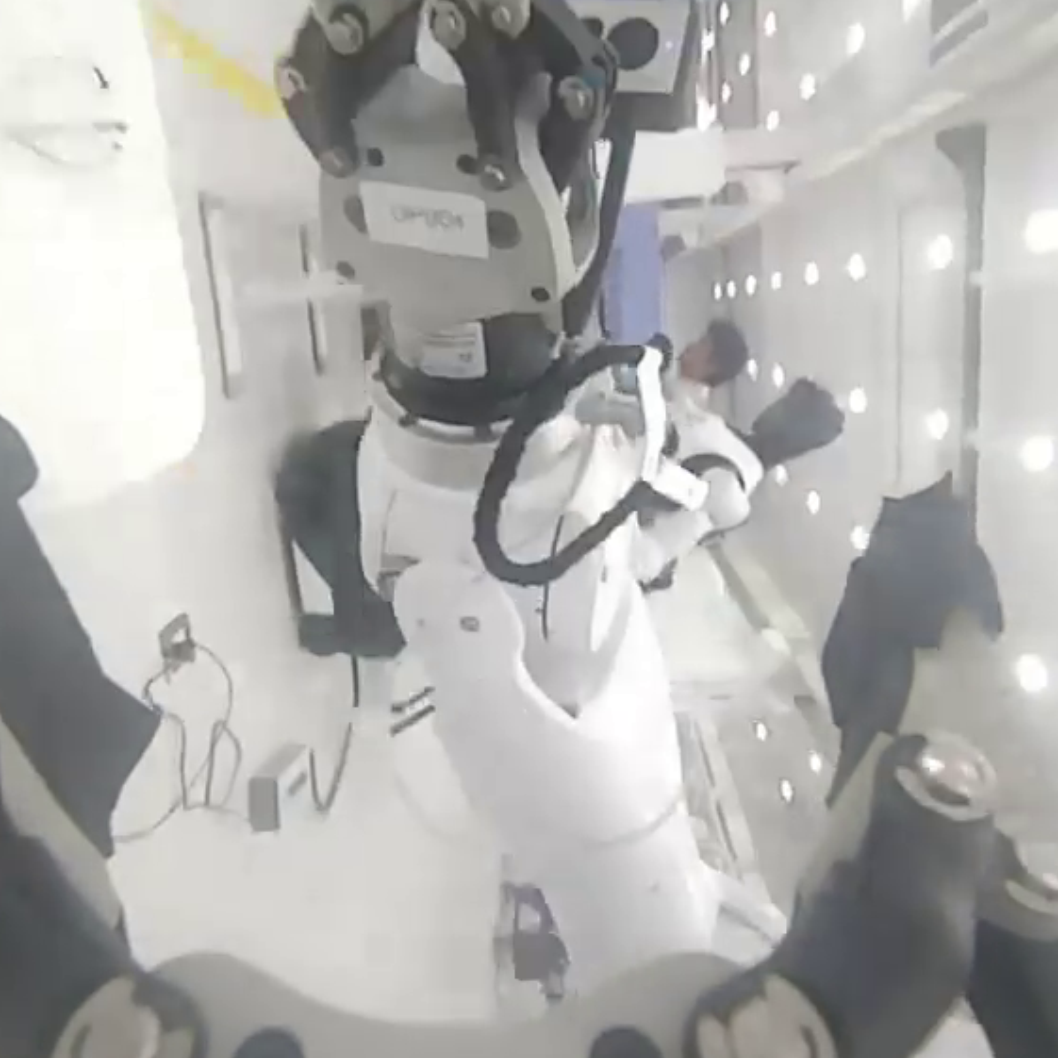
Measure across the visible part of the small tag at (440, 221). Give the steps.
Actual size ≈ 3.3 cm
Endpoints: (365, 210), (488, 229)
Size in pixels = √((488 - 365)² + (229 - 210)²) = 124 px
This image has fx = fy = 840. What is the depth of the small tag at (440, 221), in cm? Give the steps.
Depth = focal length × actual size / size in pixels = 840 × 3.3 / 124 = 22.4 cm
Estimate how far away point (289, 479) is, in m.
2.295
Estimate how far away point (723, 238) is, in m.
7.212
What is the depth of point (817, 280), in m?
6.935
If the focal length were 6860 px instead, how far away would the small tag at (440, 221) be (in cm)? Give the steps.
Depth = focal length × actual size / size in pixels = 6860 × 3.3 / 124 = 182.6 cm
